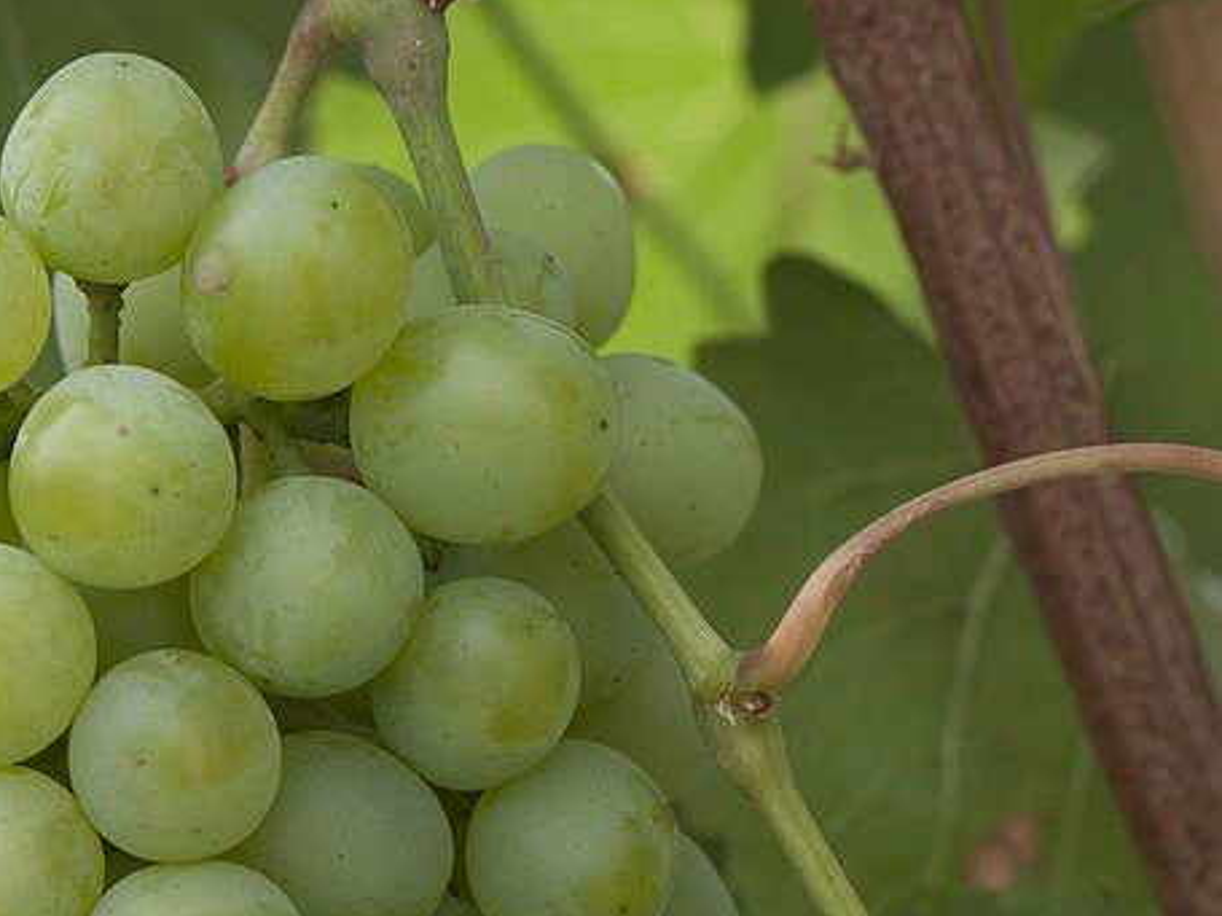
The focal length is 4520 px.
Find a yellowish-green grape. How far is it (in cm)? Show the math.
Position in the image: (484, 425)
Edge pixels: (350, 433), (613, 415)
Size in the image = √((613 - 350)² + (433 - 415)²) = 264 px
Actual size ≈ 1.9 cm
Distance = focal length · actual size / size in the image = 4520 · 1.9 / 264 = 32.5 cm
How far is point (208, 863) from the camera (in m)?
0.33
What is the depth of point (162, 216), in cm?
33.6
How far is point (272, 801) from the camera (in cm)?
33.4
